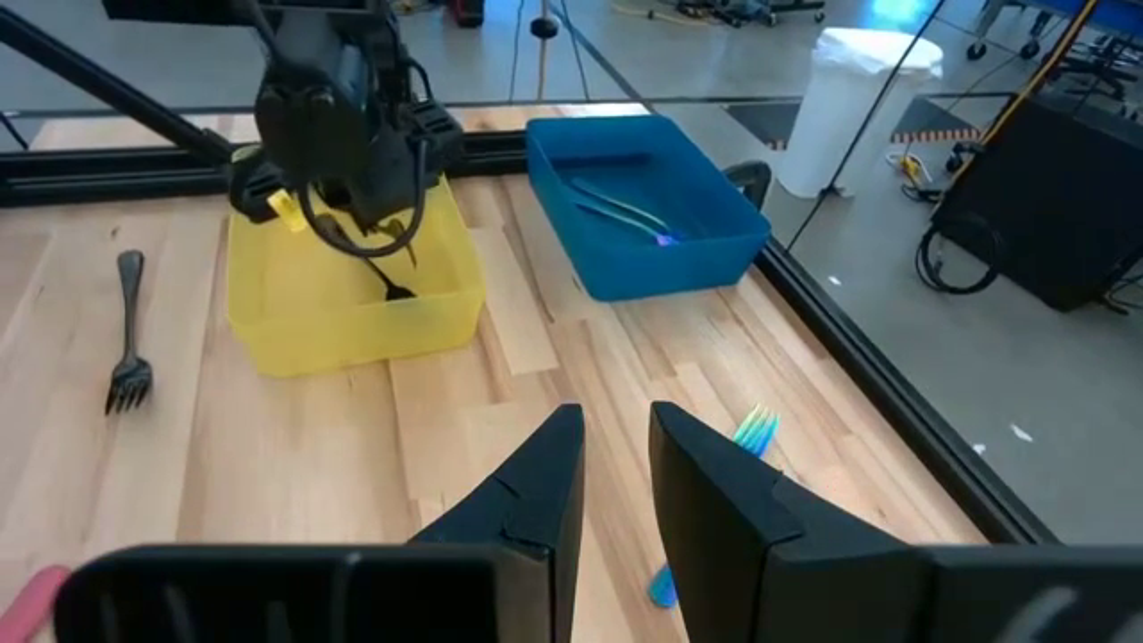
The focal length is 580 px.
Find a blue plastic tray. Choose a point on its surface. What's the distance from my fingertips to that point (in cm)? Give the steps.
Where the fingertips would meet: pixel (622, 423), depth ~ 10.9 cm
Blue plastic tray: pixel (633, 154), depth ~ 73.2 cm
Ahead = object depth - fingertip depth = 73.2 - 10.9 = 62.3 cm
Right of the fingertips ~ 7.4 cm
Down from the fingertips ~ -23.4 cm
Distance = sqrt(ahead**2 + right**2 + down**2) = sqrt(62.3**2 + 7.4**2 + (-23.4)**2) = 67.0 cm
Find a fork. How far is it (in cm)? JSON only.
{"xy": [133, 375], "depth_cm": 42.2}
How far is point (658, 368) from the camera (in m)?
0.498
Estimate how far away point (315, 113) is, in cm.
30.9
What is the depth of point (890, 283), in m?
2.095
